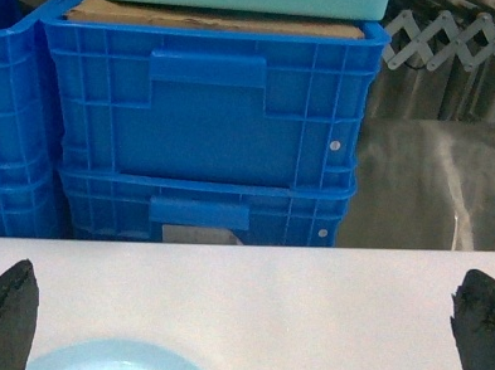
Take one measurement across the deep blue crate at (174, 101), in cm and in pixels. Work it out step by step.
Physical size ≈ 29.1 cm
Edge pixels: (61, 99), (365, 106)
Size in pixels = √((365 − 61)² + (106 − 99)²) = 304 px
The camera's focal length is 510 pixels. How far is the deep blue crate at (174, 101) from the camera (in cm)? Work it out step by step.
Distance from the camera = focal length × physical size / size in pixels = 510 × 29.1 / 304 = 48.8 cm
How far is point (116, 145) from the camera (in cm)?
51.0
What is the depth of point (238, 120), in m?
0.490
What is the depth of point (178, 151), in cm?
51.1
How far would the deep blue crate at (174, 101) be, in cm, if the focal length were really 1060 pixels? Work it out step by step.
Distance from the camera = focal length × physical size / size in pixels = 1060 × 29.1 / 304 = 101.5 cm
